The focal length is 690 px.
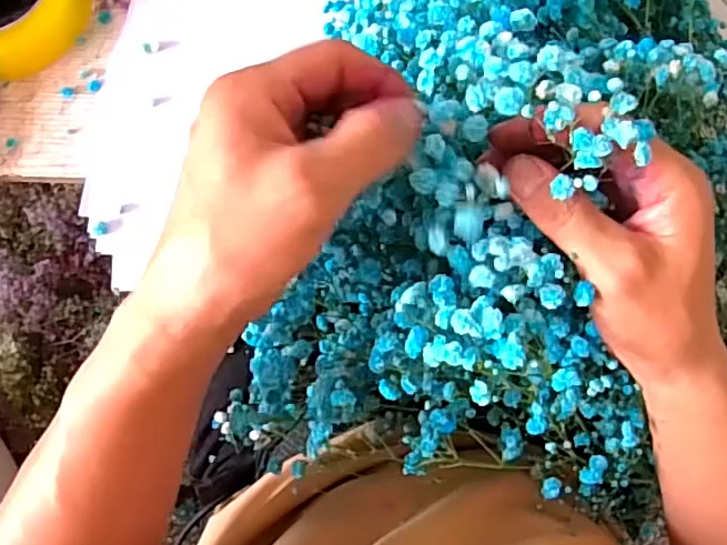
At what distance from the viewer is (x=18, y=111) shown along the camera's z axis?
497mm

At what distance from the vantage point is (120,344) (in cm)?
25.1

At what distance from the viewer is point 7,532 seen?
0.277 metres

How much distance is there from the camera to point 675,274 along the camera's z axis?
249 mm

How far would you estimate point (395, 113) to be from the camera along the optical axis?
24.2 centimetres

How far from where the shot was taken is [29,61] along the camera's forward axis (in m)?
0.492

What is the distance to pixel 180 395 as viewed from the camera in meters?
0.261

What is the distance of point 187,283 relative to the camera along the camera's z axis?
235 mm

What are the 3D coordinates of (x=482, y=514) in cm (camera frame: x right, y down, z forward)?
(6.2, 12.3, 33.1)

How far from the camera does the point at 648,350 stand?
26.0 centimetres

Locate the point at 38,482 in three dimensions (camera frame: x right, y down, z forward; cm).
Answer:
(-14.6, 8.9, 27.0)
